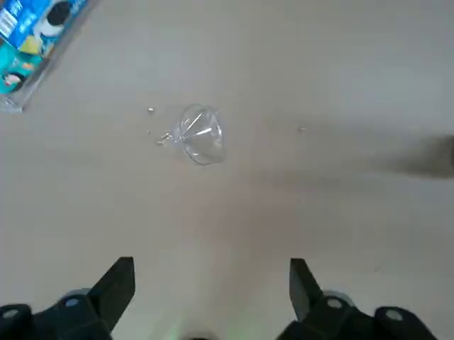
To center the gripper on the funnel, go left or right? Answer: Left, as far as I can tell.
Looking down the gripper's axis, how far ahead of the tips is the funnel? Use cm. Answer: Roughly 41.0 centimetres ahead of the tips.
